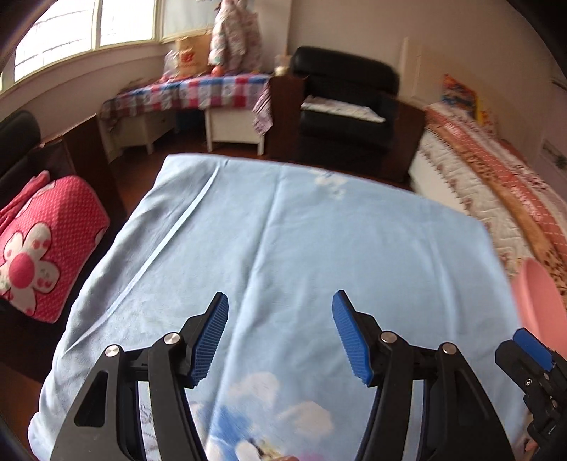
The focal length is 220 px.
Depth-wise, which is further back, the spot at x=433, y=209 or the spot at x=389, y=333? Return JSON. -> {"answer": "spot at x=433, y=209"}
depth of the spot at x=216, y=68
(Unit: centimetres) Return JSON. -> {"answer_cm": 101.0}
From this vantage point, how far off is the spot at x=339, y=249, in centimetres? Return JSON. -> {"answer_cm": 21.8}
